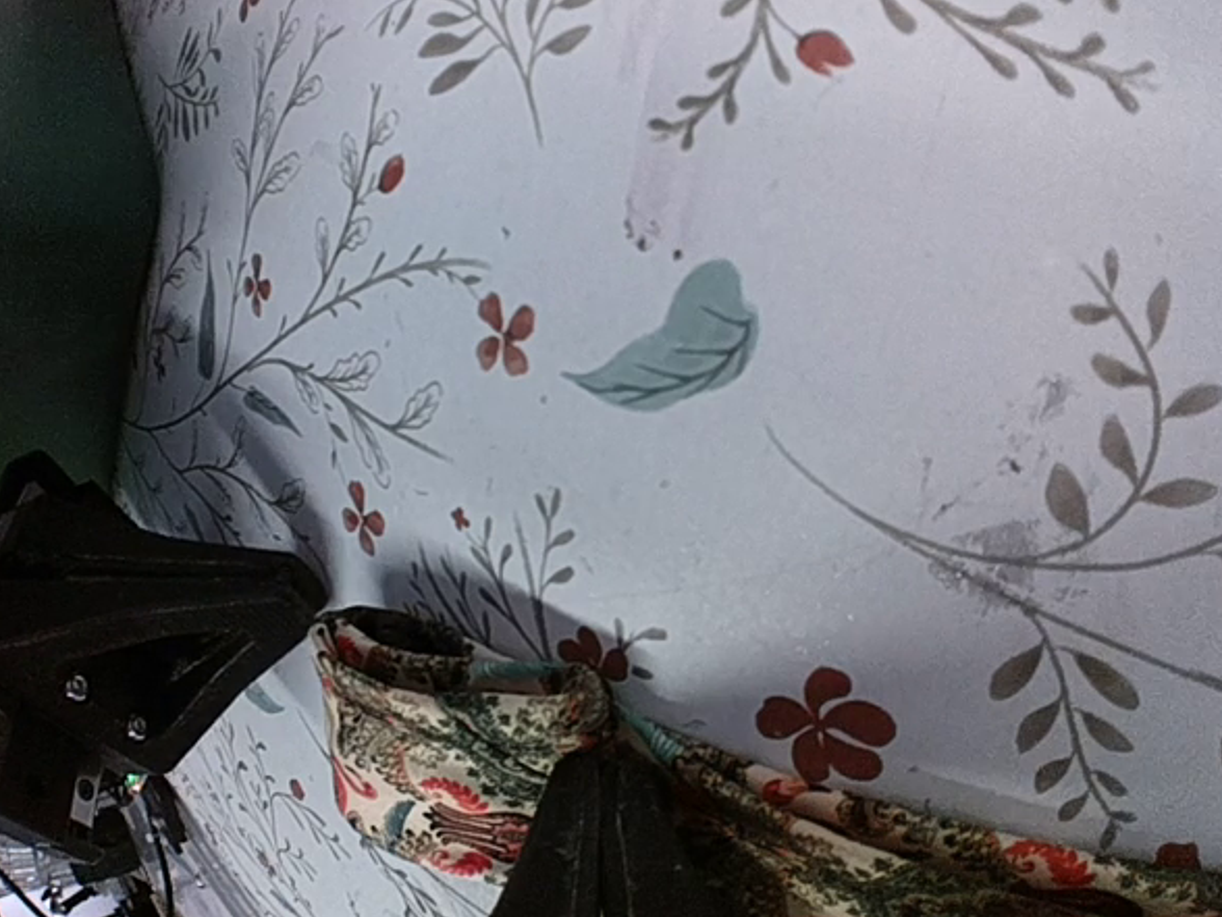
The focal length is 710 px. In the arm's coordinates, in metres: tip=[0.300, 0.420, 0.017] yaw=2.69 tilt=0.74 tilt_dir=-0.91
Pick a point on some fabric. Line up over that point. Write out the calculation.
Fabric: pixel (447, 737)
Going straight down, the gripper lands at: (624, 765)
Offset right in the image: about -0.019 m
Offset up in the image: about 0.006 m
Image right, in the arm's axes = (cos(yaw), sin(yaw)) = (cos(2.69), sin(2.69)) = (-0.900, 0.436)
Image up, in the arm's axes = (-sin(yaw), cos(yaw)) = (-0.436, -0.900)
Move = offset right * image right + offset up * image up = -0.019 * (-0.900, 0.436) + 0.006 * (-0.436, -0.900) = (0.014, -0.014) m
New position = tip + move = (0.300, 0.420) + (0.014, -0.014) = (0.314, 0.406) m
Distance to move = sqrt(0.014^2 + (-0.014)^2) = 0.01980 m
Lined up before the move (within 0.02 m)? 0.01980 < 0.02, so yes
